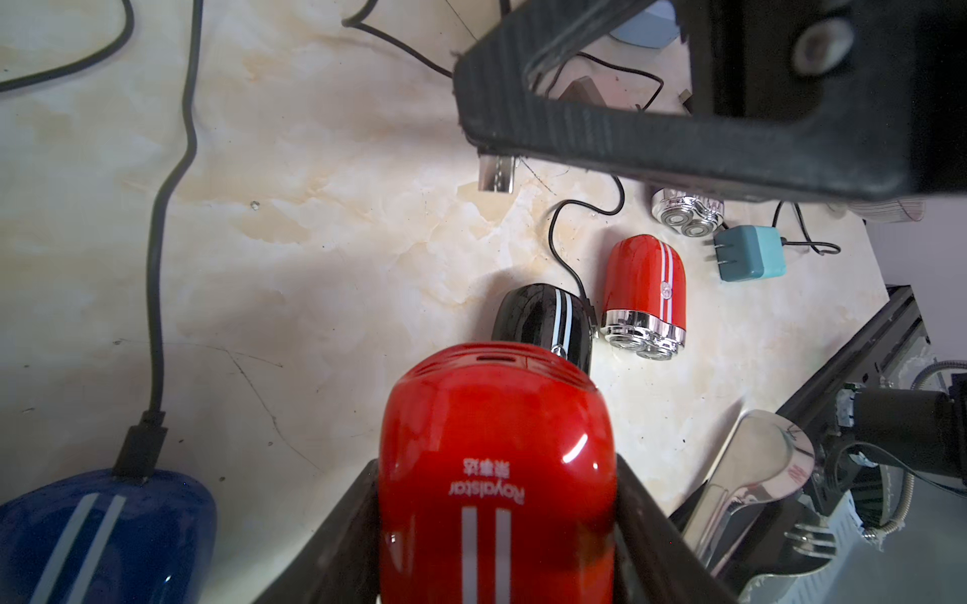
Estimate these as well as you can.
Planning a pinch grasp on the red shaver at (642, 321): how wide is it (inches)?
2.0 in.
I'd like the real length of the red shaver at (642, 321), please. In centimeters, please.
7.1 cm.
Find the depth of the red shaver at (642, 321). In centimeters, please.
19.5 cm.
